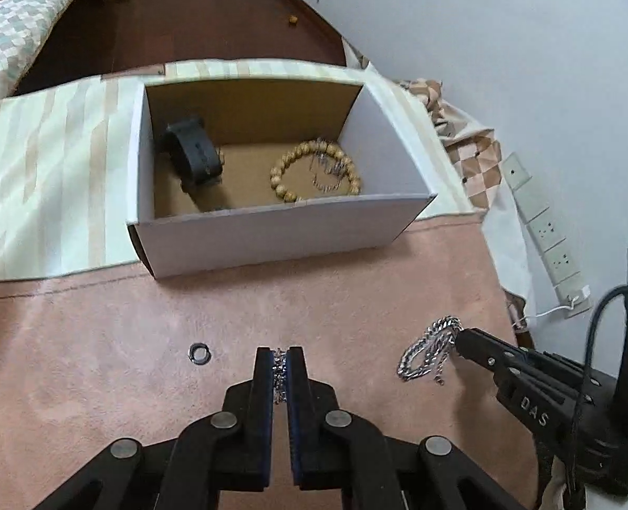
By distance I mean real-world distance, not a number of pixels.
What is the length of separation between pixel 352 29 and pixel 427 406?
57.83 inches

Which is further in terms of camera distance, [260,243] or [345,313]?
[345,313]

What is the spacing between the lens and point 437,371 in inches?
8.69

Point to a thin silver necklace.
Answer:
(281, 377)

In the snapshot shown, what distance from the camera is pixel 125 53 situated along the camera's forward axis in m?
0.95

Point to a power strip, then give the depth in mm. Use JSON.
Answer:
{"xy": [542, 225], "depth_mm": 679}

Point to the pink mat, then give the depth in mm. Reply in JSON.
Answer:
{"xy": [91, 388], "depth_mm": 148}

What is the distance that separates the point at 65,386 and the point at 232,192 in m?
0.18

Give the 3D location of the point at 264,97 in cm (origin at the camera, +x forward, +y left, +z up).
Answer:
(22.6, 3.5, 12.2)

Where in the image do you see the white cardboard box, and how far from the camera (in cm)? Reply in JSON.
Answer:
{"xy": [274, 230], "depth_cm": 17.8}

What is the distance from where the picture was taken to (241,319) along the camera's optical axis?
0.20 metres

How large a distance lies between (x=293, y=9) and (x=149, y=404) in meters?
2.00

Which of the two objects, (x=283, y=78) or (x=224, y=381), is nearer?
(x=224, y=381)

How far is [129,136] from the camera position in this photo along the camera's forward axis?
0.745ft

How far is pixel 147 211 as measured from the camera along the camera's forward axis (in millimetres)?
172

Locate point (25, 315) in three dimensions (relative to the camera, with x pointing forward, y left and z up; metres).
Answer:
(0.148, 0.190, -0.038)

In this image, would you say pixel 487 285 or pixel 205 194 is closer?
pixel 205 194

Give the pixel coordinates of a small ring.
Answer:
(201, 352)

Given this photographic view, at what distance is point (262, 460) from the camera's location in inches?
2.57

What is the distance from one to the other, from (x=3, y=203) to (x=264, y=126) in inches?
9.31

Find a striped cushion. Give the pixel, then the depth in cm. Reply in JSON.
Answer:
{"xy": [22, 167], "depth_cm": 18.7}

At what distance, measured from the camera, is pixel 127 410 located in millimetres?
151

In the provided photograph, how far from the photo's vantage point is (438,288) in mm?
255
